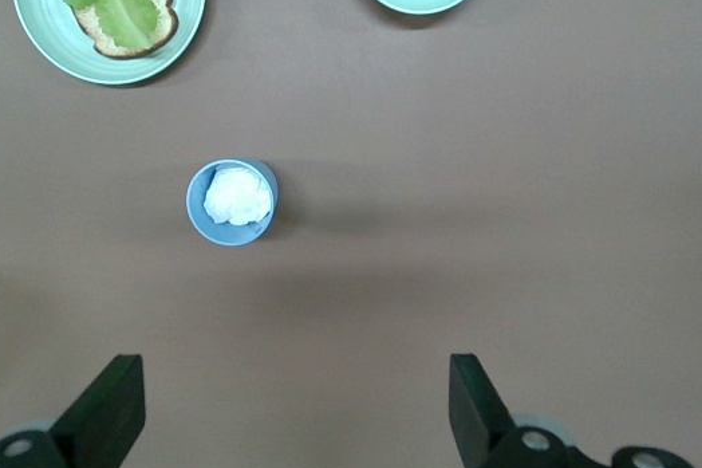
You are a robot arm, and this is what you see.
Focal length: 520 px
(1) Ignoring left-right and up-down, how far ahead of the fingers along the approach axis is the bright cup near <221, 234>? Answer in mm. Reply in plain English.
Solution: 329 millimetres.
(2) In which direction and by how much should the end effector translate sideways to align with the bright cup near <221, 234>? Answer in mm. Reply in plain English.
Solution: Looks like 94 millimetres left.
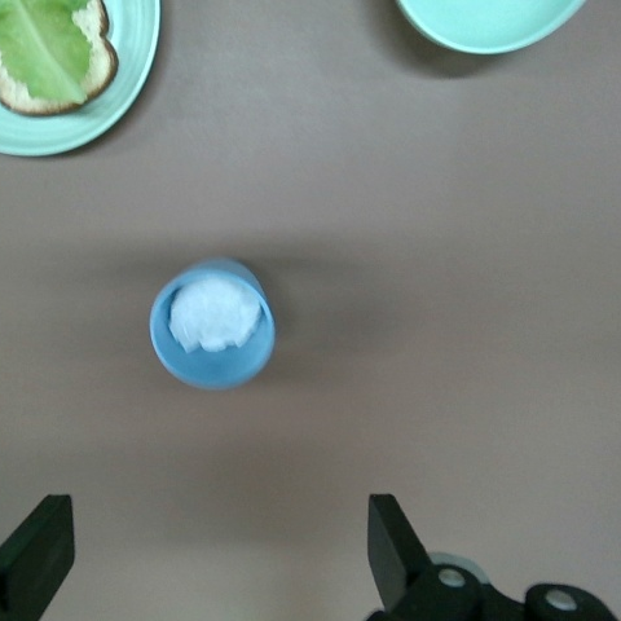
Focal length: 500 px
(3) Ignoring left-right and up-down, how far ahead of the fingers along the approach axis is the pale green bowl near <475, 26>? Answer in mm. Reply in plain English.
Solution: 198 millimetres.
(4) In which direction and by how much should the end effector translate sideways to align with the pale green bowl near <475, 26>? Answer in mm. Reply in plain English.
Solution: Looks like 162 millimetres right.
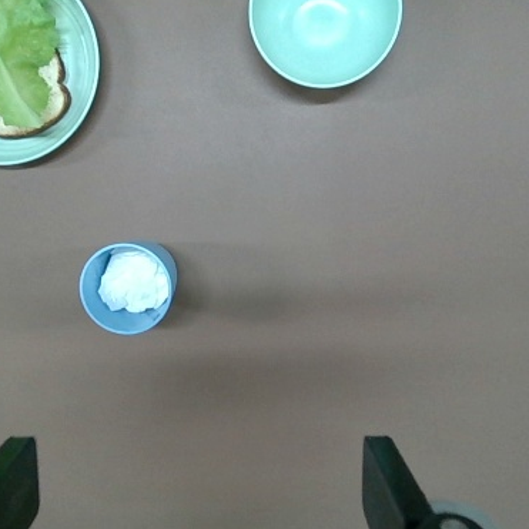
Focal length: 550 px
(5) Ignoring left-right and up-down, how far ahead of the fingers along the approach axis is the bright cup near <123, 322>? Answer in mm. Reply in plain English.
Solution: 333 millimetres.
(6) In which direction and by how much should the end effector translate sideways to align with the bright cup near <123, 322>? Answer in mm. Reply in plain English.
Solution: Looks like 93 millimetres left.
